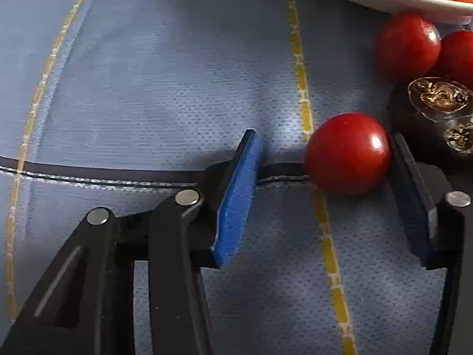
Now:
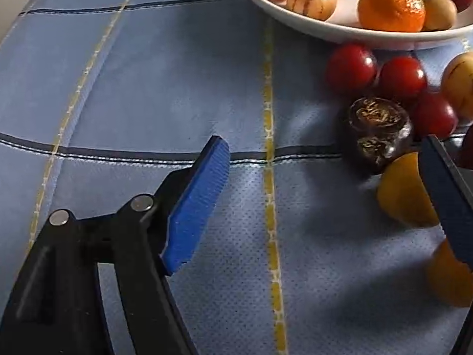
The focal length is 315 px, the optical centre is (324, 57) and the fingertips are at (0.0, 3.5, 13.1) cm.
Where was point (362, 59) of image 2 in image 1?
[424, 31]
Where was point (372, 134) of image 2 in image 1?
[445, 121]
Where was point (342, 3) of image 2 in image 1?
out of view
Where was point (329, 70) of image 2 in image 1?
[380, 45]
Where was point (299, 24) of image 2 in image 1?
out of view
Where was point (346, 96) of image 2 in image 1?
[403, 79]
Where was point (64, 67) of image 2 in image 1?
[27, 51]
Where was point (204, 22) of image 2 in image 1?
out of view
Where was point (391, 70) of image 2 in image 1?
[452, 47]
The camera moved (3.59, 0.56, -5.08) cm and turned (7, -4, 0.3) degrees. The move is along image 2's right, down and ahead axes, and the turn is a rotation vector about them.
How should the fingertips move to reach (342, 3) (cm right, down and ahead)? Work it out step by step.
Same point in image 1: out of view, so can't triangulate
Depth: about 26.6 cm
Right of the camera = (x - centre x) * depth / focal length = (342 - 324) * 26.6 / 315 = 1.5 cm
Down from the camera = (y - centre y) * depth / focal length = (3 - 57) * 26.6 / 315 = -4.6 cm
Offset = (right, down, depth) - fingertips = (1.5, -4.6, 26.6) - (0.0, 3.5, 13.1) = (1.5, -8.1, 13.5) cm
If I closed now, would that point be between the fingertips? no
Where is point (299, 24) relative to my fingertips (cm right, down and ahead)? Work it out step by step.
Same point in image 1: out of view, so can't triangulate
Depth: about 20.2 cm
Right of the camera = (x - centre x) * depth / focal length = (299 - 324) * 20.2 / 315 = -1.6 cm
Down from the camera = (y - centre y) * depth / focal length = (24 - 57) * 20.2 / 315 = -2.1 cm
Offset = (right, down, depth) - fingertips = (-1.6, -2.1, 20.2) - (0.0, 3.5, 13.1) = (-1.6, -5.6, 7.1) cm
If I closed now, would that point be between the fingertips? no
